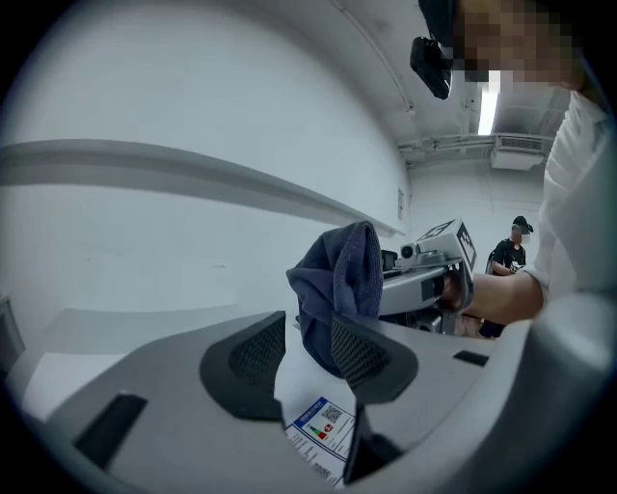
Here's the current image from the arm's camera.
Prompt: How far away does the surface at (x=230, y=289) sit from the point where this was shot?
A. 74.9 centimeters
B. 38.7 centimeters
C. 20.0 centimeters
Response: A

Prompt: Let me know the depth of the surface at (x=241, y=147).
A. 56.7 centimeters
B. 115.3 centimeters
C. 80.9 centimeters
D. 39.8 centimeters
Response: A

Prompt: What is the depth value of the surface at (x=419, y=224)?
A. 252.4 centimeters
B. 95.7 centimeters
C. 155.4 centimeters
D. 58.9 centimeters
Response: A

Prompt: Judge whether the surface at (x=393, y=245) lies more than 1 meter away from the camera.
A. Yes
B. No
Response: A

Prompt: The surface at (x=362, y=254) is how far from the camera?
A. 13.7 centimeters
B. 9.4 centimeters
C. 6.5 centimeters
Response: B

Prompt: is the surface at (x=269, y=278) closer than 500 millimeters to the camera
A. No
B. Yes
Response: A

